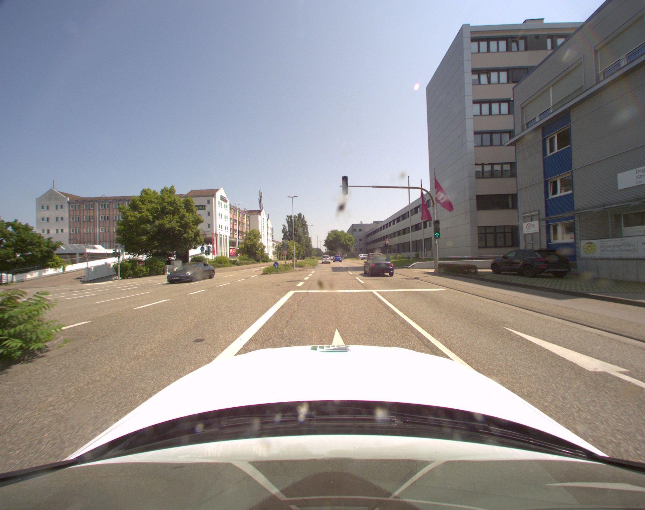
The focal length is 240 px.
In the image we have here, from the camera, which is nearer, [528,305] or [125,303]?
[528,305]

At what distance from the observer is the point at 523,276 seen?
13187mm

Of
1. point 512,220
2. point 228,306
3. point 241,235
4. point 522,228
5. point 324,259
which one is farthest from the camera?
point 241,235

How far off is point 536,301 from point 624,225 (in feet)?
35.9

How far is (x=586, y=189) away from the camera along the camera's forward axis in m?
13.7

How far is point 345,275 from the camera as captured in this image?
18792mm

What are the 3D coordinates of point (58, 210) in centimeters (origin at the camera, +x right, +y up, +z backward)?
(-6569, 1041, -5898)

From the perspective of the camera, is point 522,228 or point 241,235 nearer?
point 522,228

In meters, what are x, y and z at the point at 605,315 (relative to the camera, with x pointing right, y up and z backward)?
(6.12, -1.35, -5.31)

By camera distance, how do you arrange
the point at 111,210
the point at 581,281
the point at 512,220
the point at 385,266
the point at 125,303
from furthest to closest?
the point at 111,210
the point at 512,220
the point at 385,266
the point at 581,281
the point at 125,303

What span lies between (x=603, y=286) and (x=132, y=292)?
22.1m

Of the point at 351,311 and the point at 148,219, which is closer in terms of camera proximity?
the point at 351,311

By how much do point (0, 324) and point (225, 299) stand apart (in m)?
5.42

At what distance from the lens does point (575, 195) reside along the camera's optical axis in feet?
47.1

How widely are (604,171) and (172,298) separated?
22.1m

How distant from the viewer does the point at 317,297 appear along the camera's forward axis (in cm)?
871

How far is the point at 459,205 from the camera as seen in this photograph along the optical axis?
2659cm

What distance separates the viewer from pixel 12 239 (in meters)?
25.9

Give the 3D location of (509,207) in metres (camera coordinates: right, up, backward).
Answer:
(18.99, 4.69, -25.13)

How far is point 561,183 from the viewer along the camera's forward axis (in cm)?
1793

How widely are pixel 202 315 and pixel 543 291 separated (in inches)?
424

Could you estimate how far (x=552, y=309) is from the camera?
6.13 meters

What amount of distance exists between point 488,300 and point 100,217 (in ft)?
263
